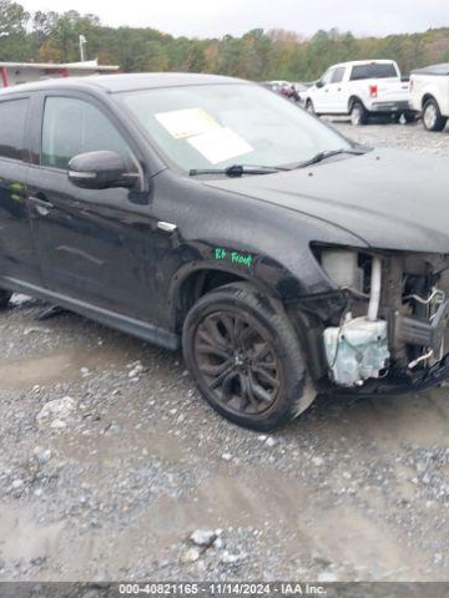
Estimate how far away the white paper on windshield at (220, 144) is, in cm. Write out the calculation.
Opposite edges: (187, 139), (253, 150)
Real size ≈ 39.8 cm
Size in the image = √((253 - 187)² + (150 - 139)²) = 67 px
Focal length ≈ 660 px
Depth = focal length · real size / size in the image = 660 · 39.8 / 67 = 392.1 cm
